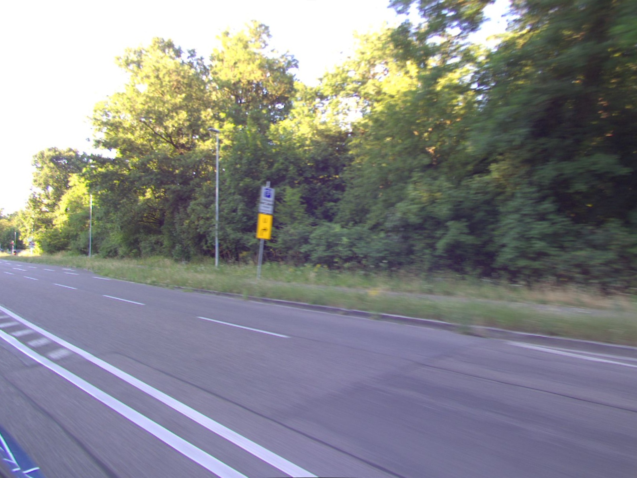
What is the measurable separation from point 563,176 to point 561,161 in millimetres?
1286

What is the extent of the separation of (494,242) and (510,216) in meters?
1.14

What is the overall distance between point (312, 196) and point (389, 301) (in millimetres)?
16427

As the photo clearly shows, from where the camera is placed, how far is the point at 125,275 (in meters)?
21.7

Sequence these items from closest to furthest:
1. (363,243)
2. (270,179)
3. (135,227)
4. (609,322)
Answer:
(609,322), (363,243), (270,179), (135,227)

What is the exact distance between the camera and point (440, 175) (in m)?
17.5

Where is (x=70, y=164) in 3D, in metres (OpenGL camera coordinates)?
(-47.27, 13.84, -75.13)

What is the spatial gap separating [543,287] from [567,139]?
16.3 feet

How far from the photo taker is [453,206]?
14.6m

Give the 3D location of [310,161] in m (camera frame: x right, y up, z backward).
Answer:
(-0.50, 4.94, -25.88)

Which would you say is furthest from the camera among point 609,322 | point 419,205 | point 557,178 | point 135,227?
point 135,227

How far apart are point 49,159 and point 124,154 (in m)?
55.9

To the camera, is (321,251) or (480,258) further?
(321,251)

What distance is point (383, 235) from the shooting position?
17421 mm

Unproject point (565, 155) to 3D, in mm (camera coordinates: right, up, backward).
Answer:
(7990, 2614, -12926)

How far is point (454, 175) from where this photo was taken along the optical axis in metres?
17.7

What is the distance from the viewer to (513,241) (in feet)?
42.8

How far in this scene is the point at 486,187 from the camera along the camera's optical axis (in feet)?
50.4

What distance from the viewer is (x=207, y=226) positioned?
25920 mm

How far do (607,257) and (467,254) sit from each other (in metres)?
4.58

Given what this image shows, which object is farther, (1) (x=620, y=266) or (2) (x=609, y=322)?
(1) (x=620, y=266)

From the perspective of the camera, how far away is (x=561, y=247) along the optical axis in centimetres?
1230

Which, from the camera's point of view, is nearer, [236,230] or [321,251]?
[321,251]
